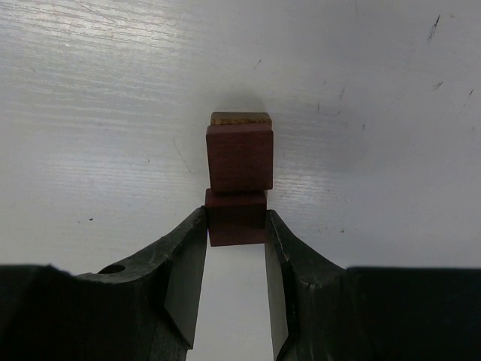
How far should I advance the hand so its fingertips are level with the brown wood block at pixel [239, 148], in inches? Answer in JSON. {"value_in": 0.5}
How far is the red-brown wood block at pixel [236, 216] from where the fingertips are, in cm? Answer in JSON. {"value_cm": 0.4}
